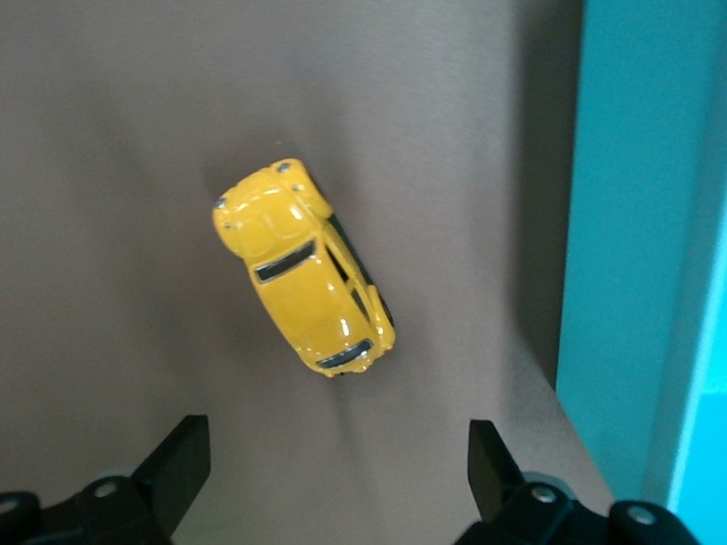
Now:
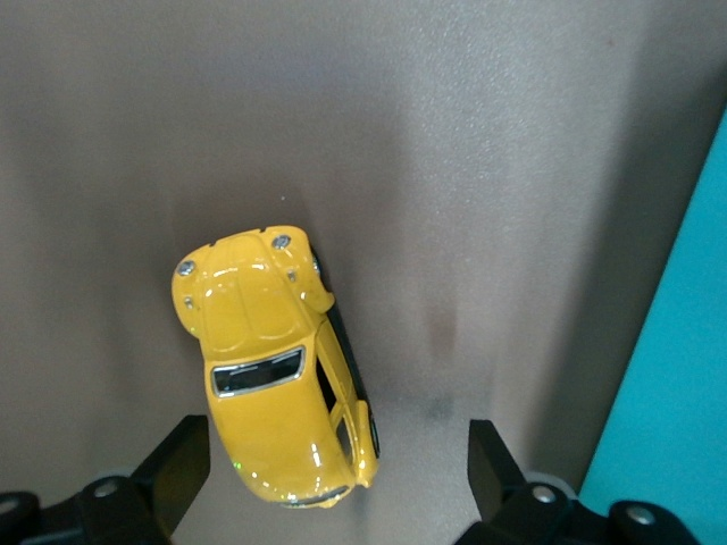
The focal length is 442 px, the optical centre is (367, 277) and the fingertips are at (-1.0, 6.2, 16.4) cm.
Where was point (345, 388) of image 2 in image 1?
[353, 268]
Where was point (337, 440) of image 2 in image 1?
[354, 303]
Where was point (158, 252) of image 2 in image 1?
[198, 204]
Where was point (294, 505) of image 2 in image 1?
[334, 367]
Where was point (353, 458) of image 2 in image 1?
[370, 320]
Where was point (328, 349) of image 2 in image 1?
[335, 243]
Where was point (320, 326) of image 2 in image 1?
[325, 226]
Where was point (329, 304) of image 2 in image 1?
[330, 212]
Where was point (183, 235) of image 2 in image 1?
[213, 187]
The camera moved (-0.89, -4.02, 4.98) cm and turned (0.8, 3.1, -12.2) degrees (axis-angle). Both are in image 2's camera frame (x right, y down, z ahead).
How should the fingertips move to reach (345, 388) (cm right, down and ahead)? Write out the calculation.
In image 1: (353, 268)
Lens distortion: small
Without the rotation = (353, 268) rotated by (-0.8, -3.1, 12.2) degrees = (331, 269)
Disparity in y = 269 - 388 = -119 px
Pixels from centre = 269 - 277 = -8 px
Depth = (focal length * move down - pixels from centre * move ahead) / disparity = (442 * (-4.02) - (-8) * 4.98) / (-119) = (-1776.84 - (-39.84)) / (-119) = -1737 / (-119) = 14.6 cm
Right of the camera = (x - centre x) * depth / focal length = (345 - 367) * 14.6 / 442 = -0.7 cm
Down from the camera = (y - centre y) * depth / focal length = (388 - 277) * 14.6 / 442 = 3.7 cm
From the fingertips = (right, down, depth) - fingertips = (-0.7, 3.7, 14.6) - (-1.0, 6.2, 16.4) = (0.3, -2.5, -1.8) cm
Would the fingertips close on that exact spot? no
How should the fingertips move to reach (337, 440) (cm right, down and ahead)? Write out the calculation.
In image 1: (354, 303)
Lens distortion: small
Without the rotation = (354, 303) rotated by (-0.8, -3.1, 12.2) degrees = (324, 303)
Disparity in y = 303 - 440 = -137 px
Pixels from centre = 303 - 277 = 26 px
Depth = (focal length * move down - pixels from centre * move ahead) / disparity = (442 * (-4.02) - 26 * 4.98) / (-137) = (-1776.84 - 129.48) / (-137) = -1906.32 / (-137) = 13.9 cm
Right of the camera = (x - centre x) * depth / focal length = (337 - 367) * 13.9 / 442 = -0.9 cm
Down from the camera = (y - centre y) * depth / focal length = (440 - 277) * 13.9 / 442 = 5.1 cm
From the fingertips = (right, down, depth) - fingertips = (-0.9, 5.1, 13.9) - (-1.0, 6.2, 16.4) = (0.1, -1.1, -2.5) cm
Would the fingertips close on that exact spot? maybe
